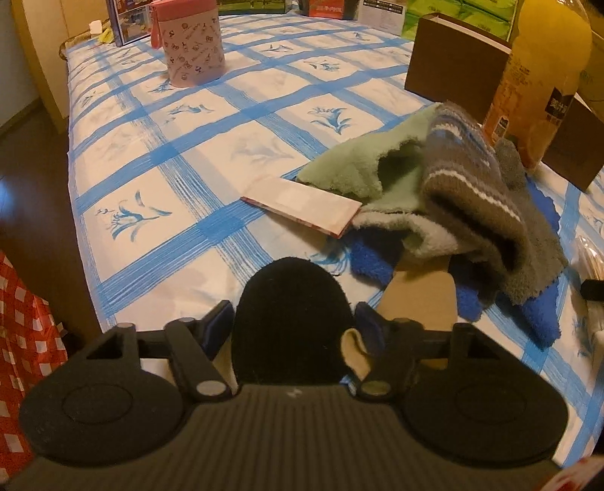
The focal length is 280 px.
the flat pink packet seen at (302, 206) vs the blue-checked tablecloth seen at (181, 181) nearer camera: The flat pink packet
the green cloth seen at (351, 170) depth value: 18.2 cm
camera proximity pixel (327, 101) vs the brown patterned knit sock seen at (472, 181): The brown patterned knit sock seen at (472, 181)
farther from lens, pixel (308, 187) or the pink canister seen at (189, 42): The pink canister seen at (189, 42)
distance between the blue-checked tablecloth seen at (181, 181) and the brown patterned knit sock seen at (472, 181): 21.7 cm
